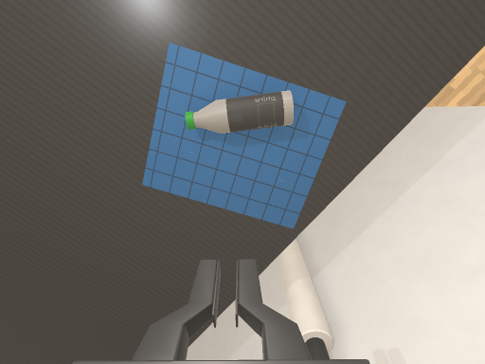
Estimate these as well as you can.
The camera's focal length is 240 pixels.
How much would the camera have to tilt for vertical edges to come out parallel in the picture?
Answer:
73°.
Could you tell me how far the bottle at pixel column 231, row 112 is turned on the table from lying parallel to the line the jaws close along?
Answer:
6°.
